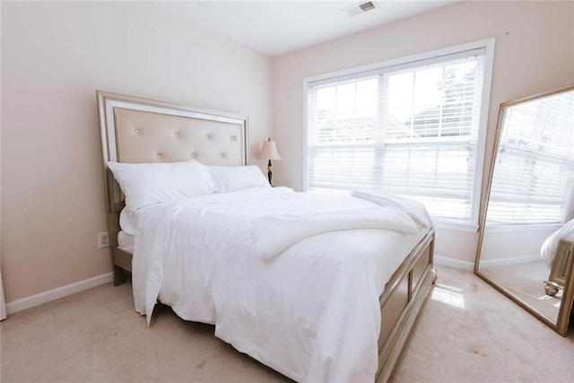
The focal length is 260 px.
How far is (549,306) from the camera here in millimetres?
1672

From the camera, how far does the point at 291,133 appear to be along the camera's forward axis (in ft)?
11.8

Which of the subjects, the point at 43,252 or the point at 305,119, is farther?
the point at 305,119

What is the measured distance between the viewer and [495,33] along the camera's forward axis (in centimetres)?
227

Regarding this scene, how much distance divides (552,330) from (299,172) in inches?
106

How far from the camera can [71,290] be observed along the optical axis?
79.7 inches

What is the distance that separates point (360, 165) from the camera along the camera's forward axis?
3123 millimetres

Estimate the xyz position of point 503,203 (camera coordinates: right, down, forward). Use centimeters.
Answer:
(185, 10, 224)

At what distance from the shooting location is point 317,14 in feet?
8.49

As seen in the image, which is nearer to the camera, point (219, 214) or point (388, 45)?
point (219, 214)

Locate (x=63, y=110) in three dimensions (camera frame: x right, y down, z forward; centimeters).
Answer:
(-163, -59, 191)

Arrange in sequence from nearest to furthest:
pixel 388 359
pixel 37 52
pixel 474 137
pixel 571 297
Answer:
pixel 388 359
pixel 571 297
pixel 37 52
pixel 474 137

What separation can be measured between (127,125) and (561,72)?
345cm

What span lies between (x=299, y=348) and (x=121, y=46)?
258 centimetres

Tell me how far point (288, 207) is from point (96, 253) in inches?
65.0

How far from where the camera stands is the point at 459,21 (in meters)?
2.40

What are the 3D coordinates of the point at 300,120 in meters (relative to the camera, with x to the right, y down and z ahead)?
(0.17, -0.95, 3.50)

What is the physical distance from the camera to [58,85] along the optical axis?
1882mm

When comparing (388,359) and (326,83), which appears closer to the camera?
(388,359)

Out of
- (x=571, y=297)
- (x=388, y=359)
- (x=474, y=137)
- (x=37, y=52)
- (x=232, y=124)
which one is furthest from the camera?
(x=232, y=124)

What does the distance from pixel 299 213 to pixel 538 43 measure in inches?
96.8

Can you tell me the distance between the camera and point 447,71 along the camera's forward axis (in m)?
2.53

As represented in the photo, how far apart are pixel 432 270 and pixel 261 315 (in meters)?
1.66
